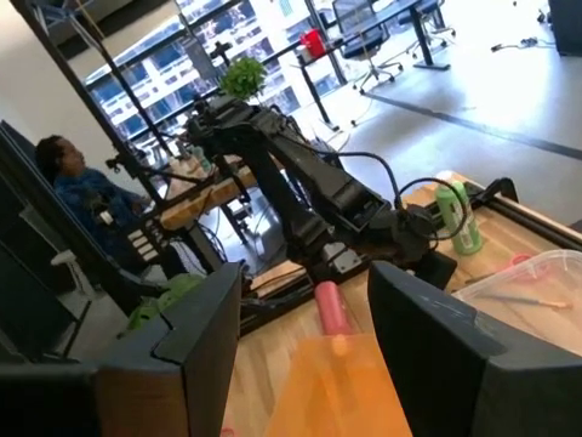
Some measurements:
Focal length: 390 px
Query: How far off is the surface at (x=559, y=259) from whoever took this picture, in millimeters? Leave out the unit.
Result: 464
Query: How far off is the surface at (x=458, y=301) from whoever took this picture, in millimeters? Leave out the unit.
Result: 82
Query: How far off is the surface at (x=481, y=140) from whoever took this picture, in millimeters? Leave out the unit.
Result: 2770
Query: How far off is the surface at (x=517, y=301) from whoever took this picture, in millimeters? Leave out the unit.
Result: 619
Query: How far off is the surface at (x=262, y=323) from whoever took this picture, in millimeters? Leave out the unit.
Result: 847
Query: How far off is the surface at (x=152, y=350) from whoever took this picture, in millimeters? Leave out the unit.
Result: 60
